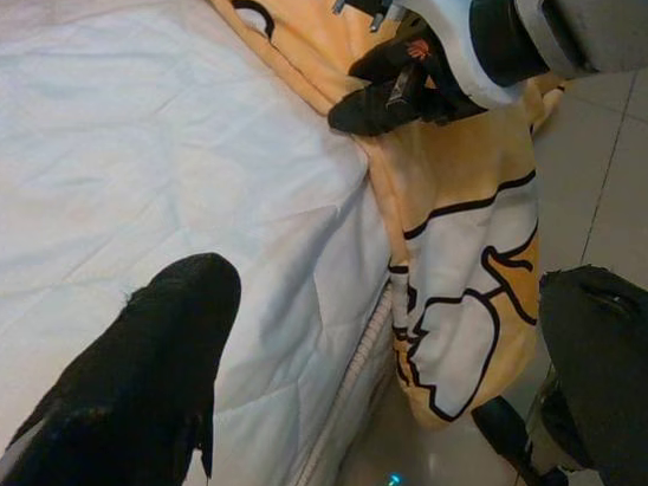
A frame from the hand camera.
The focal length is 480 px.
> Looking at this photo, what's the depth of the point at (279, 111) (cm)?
30.5 cm
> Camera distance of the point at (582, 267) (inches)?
3.5 in
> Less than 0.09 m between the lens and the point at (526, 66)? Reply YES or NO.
NO
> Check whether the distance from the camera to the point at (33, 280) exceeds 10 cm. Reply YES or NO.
YES
